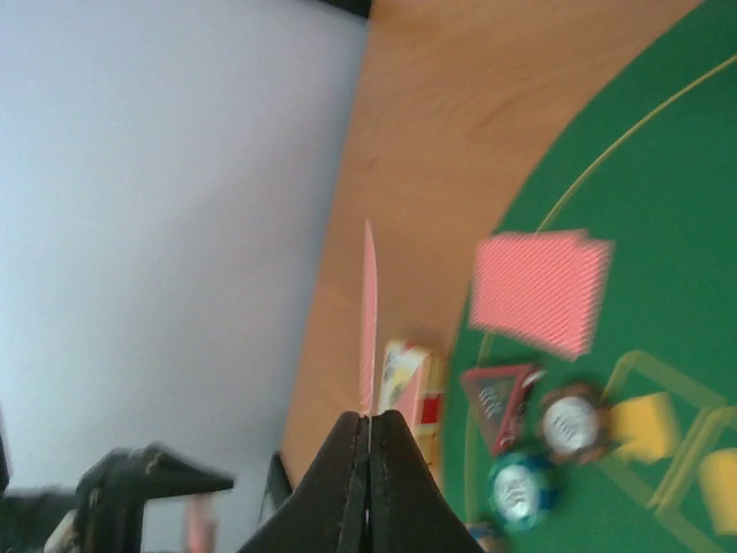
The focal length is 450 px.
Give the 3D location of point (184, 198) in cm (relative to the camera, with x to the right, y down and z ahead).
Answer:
(-25.8, -10.8, 62.9)

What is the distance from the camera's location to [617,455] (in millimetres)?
219

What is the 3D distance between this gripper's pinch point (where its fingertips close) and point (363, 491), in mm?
29

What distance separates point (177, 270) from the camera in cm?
64.8

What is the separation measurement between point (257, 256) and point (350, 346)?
9.62 inches

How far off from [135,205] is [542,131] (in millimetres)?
532

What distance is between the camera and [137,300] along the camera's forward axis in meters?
0.64

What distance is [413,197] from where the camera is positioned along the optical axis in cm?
43.8

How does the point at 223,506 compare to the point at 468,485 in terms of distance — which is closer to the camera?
the point at 468,485

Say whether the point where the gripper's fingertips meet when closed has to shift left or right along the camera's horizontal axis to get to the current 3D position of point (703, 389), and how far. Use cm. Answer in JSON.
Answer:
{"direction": "right", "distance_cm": 14.0}

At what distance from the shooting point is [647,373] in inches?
8.30

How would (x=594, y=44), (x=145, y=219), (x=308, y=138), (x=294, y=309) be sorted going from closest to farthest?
1. (x=594, y=44)
2. (x=145, y=219)
3. (x=308, y=138)
4. (x=294, y=309)

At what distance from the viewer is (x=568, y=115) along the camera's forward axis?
0.901 feet

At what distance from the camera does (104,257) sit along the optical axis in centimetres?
60.8

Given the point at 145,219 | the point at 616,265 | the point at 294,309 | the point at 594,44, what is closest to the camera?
the point at 616,265

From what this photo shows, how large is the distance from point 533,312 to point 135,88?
22.11 inches

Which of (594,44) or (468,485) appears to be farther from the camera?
(468,485)

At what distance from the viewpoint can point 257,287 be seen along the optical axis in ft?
2.30

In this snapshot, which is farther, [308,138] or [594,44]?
[308,138]

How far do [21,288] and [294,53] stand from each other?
0.48 meters

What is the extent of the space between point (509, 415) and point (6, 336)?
643 mm

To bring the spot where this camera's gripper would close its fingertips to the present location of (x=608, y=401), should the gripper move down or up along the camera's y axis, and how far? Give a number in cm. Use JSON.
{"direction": "down", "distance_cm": 3.0}

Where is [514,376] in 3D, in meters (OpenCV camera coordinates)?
(0.088, 0.061, 0.274)

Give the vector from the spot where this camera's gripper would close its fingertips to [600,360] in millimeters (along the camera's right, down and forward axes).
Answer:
(120, 10, 139)

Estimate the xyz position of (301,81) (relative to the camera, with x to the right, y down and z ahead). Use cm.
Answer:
(-9.8, -28.0, 64.8)

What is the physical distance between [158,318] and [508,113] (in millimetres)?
555

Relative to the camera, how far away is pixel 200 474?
0.35 meters
